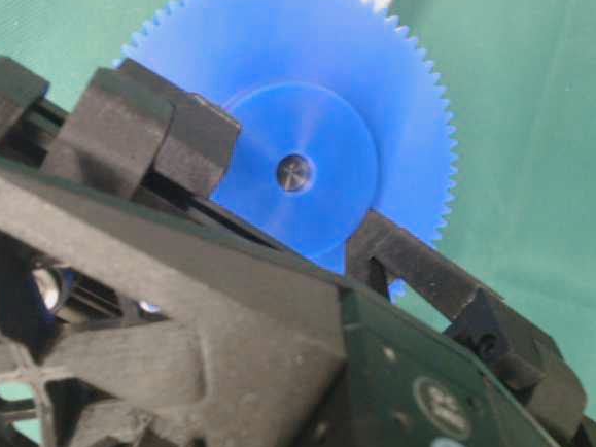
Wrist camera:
[request] I'm checking: point (x=151, y=262) further than 10 centimeters from the camera? (Y/N)
[reply] N
[request] Point (x=560, y=72) and point (x=143, y=393): which one is nearer to the camera?
[reply] point (x=143, y=393)
[request] Checking: how far is point (x=560, y=72) from point (x=40, y=12)? Give it in centimeters.
[reply] 20.7
[request] I'd like to know which is nearer the camera: point (x=40, y=12) or point (x=131, y=288).
[reply] point (x=131, y=288)
[request] Measure the straight-line distance from point (x=151, y=262) to point (x=143, y=393). Give it in centimeters.
[reply] 1.9
[request] Which is nearest the camera out of point (x=80, y=221) and point (x=23, y=24)?
[reply] point (x=80, y=221)
[request] Based on this photo, what's the distance between point (x=131, y=288) and point (x=80, y=221)? Give it in centimeters.
[reply] 1.1
